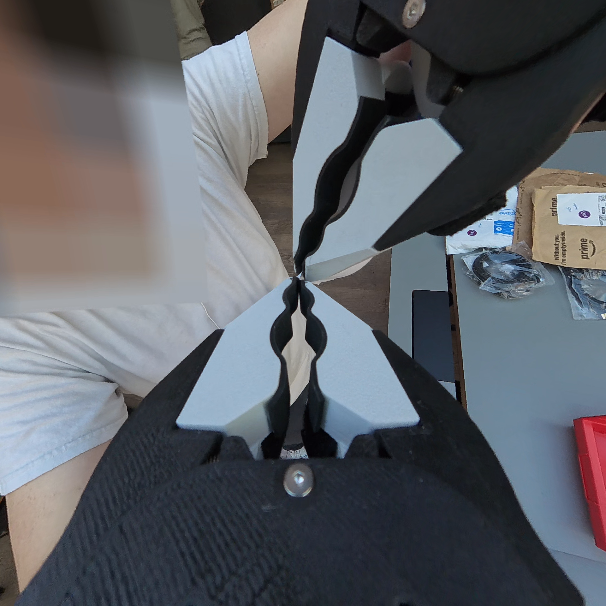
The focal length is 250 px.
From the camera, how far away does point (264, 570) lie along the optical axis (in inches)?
1.56

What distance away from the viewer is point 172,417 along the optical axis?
0.215ft

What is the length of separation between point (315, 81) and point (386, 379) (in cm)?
10.7

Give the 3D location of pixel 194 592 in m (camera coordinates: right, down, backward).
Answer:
(-0.016, 0.043, -0.038)

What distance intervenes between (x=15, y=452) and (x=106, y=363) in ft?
0.316

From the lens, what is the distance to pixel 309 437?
742mm

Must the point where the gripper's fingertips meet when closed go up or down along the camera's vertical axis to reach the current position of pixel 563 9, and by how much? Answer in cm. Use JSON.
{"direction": "up", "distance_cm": 3.9}

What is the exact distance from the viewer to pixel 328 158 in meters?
0.100

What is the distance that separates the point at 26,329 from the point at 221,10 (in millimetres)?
2965

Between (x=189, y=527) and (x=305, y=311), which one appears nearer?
(x=189, y=527)

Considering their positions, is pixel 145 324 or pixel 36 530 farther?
pixel 145 324

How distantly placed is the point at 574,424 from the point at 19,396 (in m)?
0.862

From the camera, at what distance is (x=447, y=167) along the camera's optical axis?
70 millimetres

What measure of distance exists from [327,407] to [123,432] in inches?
2.02

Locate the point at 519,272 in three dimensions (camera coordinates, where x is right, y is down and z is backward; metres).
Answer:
(0.566, -0.080, -0.664)

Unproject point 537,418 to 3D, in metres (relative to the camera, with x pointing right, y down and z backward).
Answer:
(0.502, 0.248, -0.544)

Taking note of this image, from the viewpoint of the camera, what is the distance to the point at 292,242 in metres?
2.109

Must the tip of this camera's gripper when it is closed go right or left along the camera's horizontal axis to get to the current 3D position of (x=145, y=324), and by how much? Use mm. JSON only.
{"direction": "left", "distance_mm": 193}

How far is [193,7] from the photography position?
138.1cm

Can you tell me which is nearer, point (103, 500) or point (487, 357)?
point (103, 500)

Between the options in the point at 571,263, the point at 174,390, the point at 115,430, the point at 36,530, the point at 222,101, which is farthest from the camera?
the point at 571,263

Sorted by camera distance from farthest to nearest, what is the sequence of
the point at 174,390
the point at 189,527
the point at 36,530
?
the point at 36,530, the point at 174,390, the point at 189,527

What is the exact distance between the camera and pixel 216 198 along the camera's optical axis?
0.357 m

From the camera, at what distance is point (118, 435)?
0.203 ft

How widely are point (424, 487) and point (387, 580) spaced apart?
0.63 inches

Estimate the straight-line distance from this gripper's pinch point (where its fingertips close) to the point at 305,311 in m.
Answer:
0.032

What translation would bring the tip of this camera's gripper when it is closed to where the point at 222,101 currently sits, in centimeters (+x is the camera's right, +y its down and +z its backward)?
(-9.6, -23.2, -15.6)
